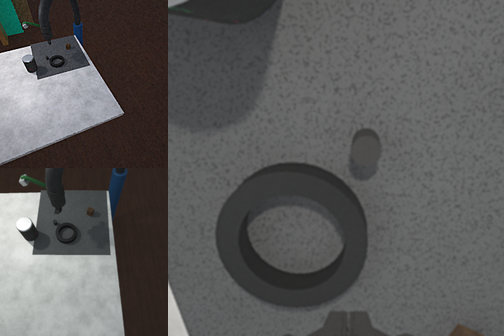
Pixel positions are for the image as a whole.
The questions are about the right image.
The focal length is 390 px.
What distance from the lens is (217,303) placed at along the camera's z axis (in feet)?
1.051

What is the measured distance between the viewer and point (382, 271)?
302 millimetres

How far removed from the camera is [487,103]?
263 mm

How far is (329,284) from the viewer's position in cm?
28.1

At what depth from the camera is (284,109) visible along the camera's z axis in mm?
273

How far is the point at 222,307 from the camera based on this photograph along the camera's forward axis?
32.1cm

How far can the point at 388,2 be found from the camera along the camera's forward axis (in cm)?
25.1

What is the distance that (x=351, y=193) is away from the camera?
27.6 centimetres
